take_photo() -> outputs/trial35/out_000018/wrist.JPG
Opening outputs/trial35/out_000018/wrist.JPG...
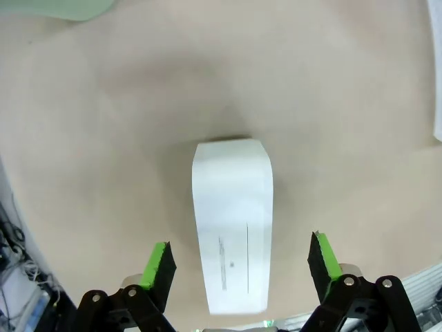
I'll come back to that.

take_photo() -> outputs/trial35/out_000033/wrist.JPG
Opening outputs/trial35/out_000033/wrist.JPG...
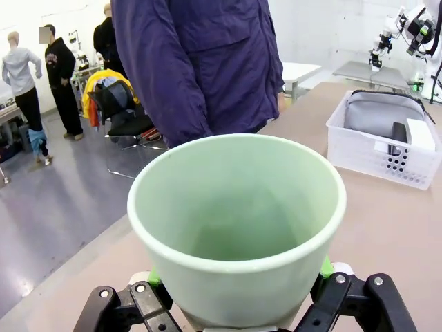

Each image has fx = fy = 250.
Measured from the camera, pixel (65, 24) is 377 cm away.
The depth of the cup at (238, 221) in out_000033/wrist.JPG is 14 cm.
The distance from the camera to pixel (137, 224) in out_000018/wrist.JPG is 23 cm.
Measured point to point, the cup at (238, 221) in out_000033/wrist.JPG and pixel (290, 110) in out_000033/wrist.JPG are 59 cm apart.
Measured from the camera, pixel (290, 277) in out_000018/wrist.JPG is 27 cm away.
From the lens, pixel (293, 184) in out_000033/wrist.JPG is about 12 cm away.
